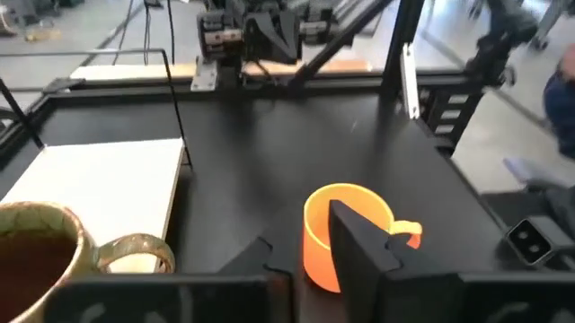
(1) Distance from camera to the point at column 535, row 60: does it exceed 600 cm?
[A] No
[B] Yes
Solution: A
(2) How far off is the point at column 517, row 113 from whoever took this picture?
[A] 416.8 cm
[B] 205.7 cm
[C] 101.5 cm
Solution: B
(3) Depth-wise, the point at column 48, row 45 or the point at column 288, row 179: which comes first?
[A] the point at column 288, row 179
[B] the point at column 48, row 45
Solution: A
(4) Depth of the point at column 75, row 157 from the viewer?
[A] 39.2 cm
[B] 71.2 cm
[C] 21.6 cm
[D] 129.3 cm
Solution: A
